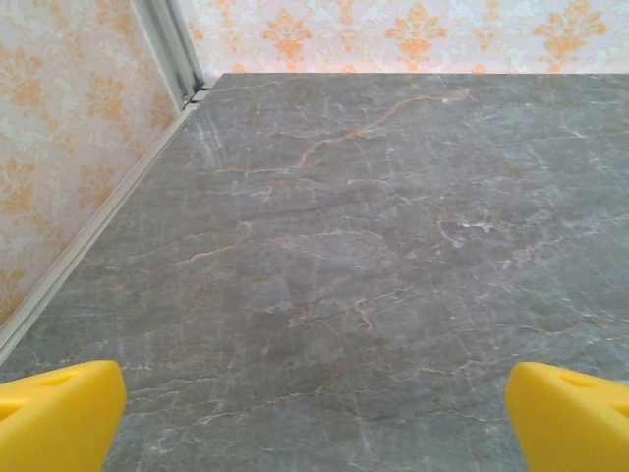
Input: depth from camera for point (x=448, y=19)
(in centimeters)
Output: roughly 38.3 cm
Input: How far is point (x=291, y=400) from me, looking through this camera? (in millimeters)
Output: roughly 211 mm
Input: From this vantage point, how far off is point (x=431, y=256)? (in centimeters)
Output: roughly 26.1 cm
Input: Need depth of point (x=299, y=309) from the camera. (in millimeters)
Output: roughly 248 mm
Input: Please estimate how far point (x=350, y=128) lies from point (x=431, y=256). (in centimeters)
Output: roughly 16.4 cm
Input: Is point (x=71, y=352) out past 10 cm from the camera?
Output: yes
